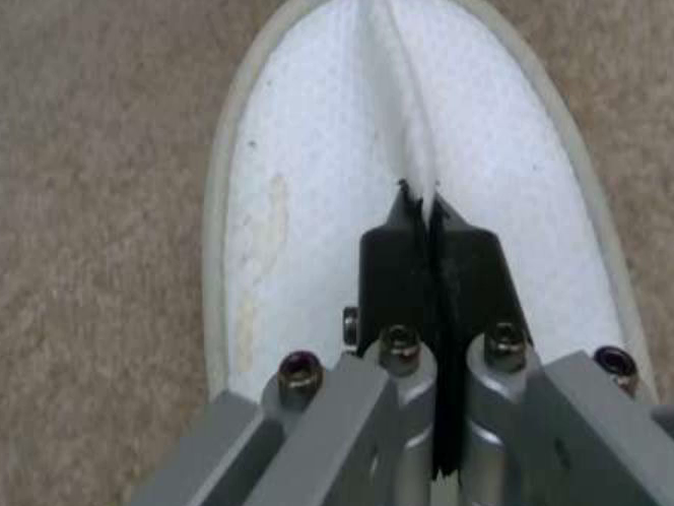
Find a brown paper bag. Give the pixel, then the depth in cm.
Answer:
no brown paper bag in view
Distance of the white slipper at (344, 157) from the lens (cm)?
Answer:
15.0 centimeters
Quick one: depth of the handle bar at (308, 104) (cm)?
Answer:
not visible
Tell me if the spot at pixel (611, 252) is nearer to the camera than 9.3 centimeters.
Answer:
no
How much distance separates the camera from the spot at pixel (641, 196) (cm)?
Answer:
16.6 centimeters
